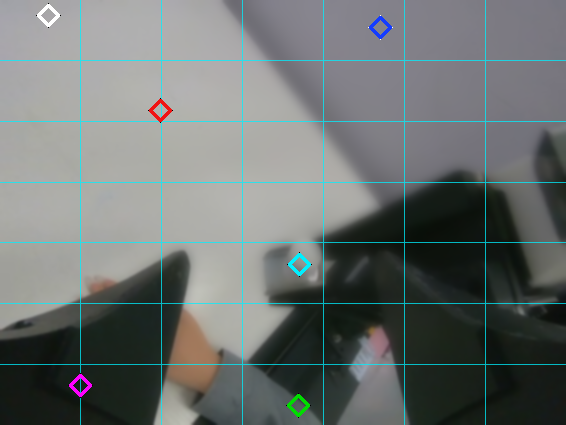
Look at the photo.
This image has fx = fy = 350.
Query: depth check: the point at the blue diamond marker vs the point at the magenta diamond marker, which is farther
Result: The point at the blue diamond marker.
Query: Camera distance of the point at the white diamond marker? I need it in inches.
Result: 21.0in.
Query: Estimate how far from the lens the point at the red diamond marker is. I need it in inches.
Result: 22.8in.
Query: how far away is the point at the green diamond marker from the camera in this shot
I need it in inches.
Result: 18.8in.
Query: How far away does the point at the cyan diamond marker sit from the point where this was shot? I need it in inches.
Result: 6.8in.
